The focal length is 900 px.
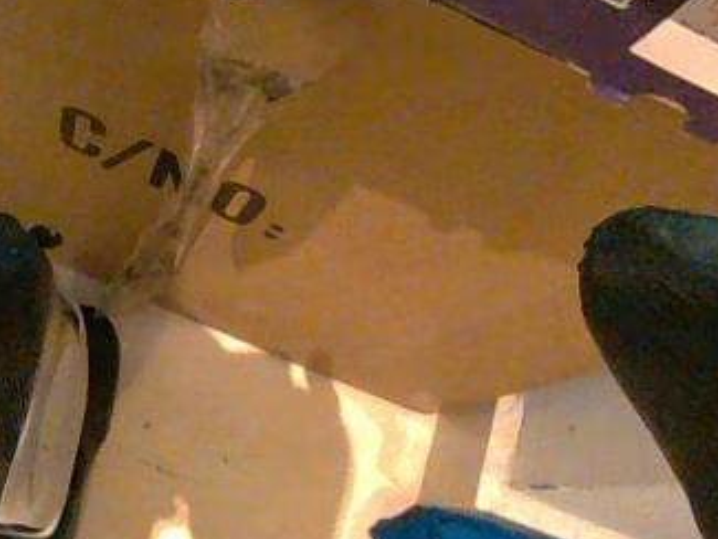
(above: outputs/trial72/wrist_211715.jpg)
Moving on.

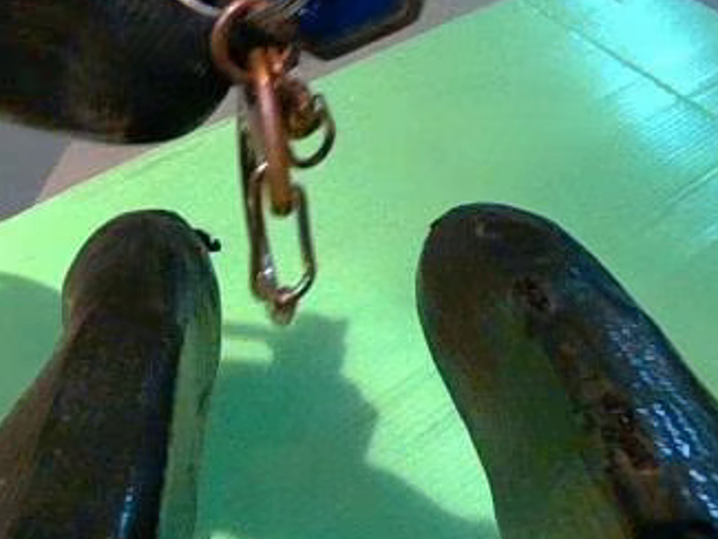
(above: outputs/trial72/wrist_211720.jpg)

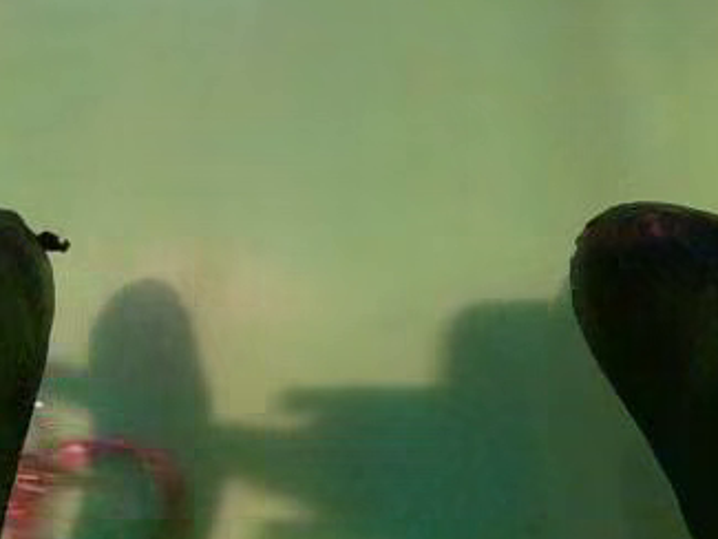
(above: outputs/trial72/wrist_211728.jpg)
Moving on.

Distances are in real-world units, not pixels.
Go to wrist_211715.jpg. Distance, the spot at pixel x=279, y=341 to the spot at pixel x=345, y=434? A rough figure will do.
10 cm
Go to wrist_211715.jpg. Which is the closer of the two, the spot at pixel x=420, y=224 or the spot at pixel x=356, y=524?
the spot at pixel x=420, y=224
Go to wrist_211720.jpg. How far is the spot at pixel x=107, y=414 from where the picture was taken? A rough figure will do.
6 cm
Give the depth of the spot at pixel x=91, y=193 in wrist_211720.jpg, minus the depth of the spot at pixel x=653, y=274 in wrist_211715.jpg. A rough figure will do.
27 cm
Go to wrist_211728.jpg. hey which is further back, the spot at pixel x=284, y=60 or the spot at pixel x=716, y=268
the spot at pixel x=284, y=60
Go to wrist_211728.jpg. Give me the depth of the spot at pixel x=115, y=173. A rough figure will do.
15 cm
